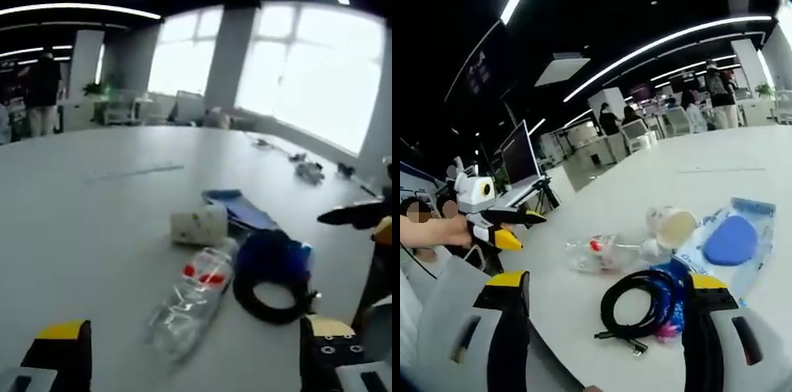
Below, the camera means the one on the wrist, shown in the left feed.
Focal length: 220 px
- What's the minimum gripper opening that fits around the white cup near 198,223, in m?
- I'd say 0.058 m.
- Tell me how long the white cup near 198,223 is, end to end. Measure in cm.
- I'd put the white cup near 198,223 at 8.2 cm.
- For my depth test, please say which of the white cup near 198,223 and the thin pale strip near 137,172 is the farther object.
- I'd go with the thin pale strip.
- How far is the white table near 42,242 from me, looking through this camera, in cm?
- Somewhere near 29.0 cm.
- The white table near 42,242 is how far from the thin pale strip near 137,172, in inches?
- It's about 13.2 in.
